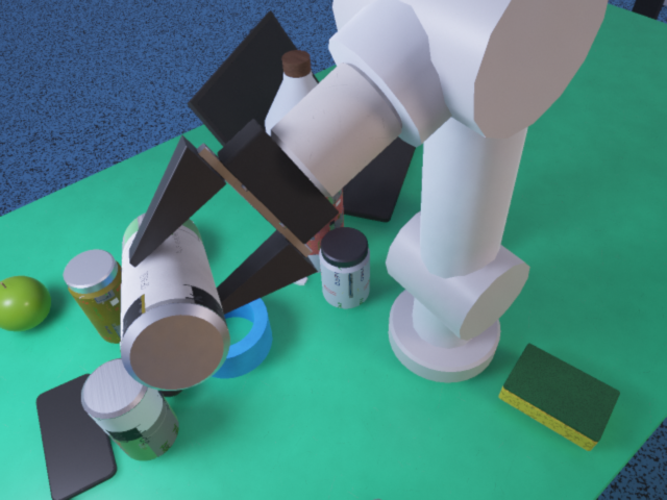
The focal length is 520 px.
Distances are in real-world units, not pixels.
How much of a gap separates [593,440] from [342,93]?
1.567ft

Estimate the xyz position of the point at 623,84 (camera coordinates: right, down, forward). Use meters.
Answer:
(0.584, -0.332, 1.042)

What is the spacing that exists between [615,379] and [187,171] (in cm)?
58.0

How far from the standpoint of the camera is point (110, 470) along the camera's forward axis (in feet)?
1.87

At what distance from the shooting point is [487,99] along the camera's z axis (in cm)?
26.6

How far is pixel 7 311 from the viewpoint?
0.66 m

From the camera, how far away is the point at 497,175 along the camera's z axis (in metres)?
0.41

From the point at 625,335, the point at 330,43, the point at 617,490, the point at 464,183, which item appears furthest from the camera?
the point at 617,490

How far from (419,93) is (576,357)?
50.5 cm

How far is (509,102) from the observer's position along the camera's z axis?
11.09 inches

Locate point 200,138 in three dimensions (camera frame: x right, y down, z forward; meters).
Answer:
(-0.252, -0.213, 0.983)

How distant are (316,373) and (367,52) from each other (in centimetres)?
46.0

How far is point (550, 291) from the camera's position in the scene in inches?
28.16

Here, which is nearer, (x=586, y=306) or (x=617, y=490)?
(x=586, y=306)

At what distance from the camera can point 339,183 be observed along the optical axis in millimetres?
298

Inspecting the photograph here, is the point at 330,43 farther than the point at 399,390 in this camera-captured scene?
No

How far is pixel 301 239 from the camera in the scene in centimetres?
31.6
